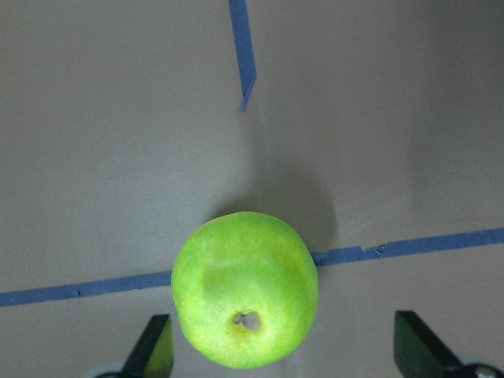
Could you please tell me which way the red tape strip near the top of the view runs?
That tape is blue, not red.
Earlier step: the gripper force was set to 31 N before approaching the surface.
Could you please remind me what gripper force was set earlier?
31 N
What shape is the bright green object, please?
Round
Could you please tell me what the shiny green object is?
An apple
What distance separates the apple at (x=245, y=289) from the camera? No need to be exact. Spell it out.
seventeen centimetres
